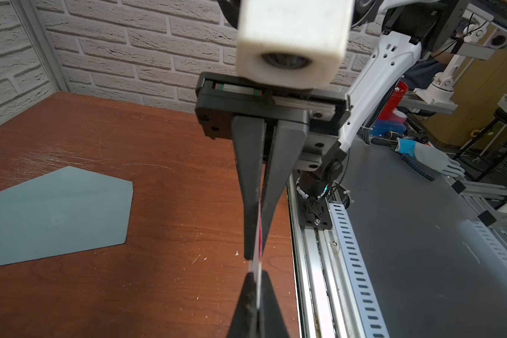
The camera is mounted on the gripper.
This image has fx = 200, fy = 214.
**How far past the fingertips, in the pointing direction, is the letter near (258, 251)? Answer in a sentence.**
The approach-axis offset between the TCP and the letter near (258, 251) is 0.6 centimetres.

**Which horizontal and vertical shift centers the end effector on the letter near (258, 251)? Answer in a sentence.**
In the plane at right angles to the fingers, the tool must move to align with the letter near (258, 251) by 0.1 centimetres to the right and 1.2 centimetres up.

